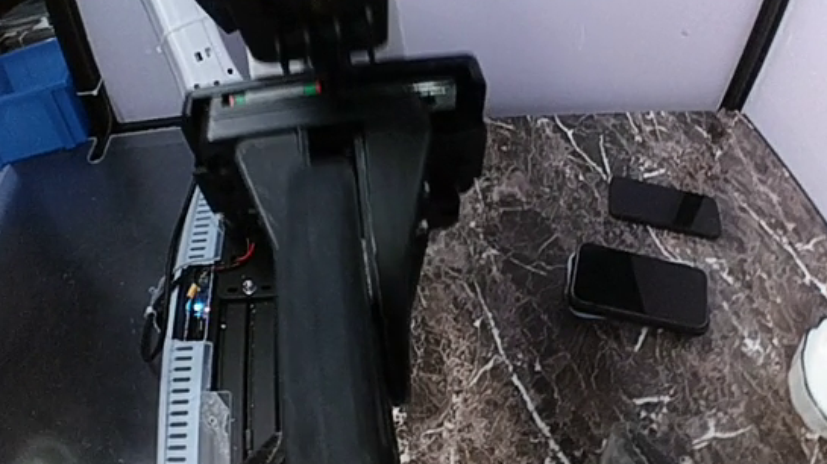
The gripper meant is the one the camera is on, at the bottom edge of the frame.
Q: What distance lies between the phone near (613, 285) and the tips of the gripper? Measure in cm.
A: Roughly 43.2 centimeters
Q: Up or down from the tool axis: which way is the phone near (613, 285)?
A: Down
